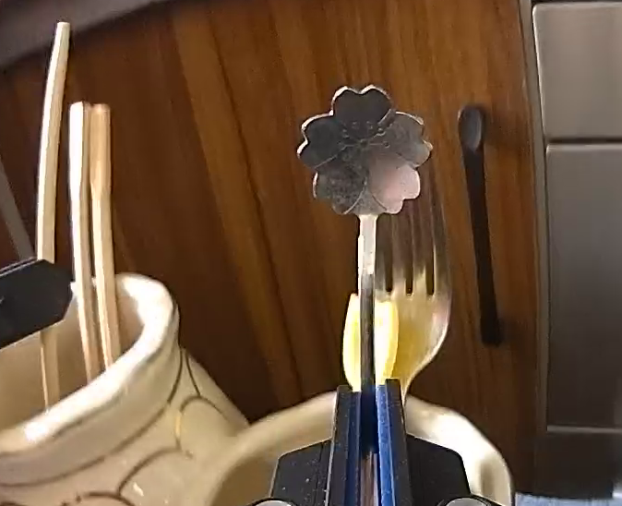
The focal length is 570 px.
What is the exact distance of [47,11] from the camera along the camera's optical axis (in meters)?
0.349

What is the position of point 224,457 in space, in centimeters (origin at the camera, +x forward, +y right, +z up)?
(14.7, -2.4, -5.5)

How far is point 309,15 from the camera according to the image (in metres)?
0.308

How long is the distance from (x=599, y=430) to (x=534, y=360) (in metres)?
0.081

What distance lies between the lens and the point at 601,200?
0.943ft

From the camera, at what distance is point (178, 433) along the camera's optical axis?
0.143 meters

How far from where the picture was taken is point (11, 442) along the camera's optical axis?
0.378 ft

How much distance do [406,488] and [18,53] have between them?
43.0 centimetres

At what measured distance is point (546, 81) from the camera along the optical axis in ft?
0.892

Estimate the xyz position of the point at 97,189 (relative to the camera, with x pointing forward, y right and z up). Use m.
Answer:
(0.170, -0.067, 0.020)

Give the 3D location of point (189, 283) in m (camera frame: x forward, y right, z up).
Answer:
(0.449, -0.098, -0.024)

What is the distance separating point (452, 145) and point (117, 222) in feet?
0.921

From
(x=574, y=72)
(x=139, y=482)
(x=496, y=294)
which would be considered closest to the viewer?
(x=139, y=482)

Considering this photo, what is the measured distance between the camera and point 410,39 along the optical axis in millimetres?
292

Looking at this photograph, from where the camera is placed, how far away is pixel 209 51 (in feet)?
1.130

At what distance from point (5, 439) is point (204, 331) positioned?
1.161 ft

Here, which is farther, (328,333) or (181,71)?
(328,333)

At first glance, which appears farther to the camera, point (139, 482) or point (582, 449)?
point (582, 449)

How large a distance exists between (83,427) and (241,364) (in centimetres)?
35.5

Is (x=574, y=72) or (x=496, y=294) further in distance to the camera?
(x=496, y=294)

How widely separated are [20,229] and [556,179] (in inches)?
18.93

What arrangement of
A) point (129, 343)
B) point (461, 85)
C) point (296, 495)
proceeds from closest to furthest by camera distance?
point (296, 495), point (129, 343), point (461, 85)

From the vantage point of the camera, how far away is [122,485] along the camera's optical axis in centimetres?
12.9
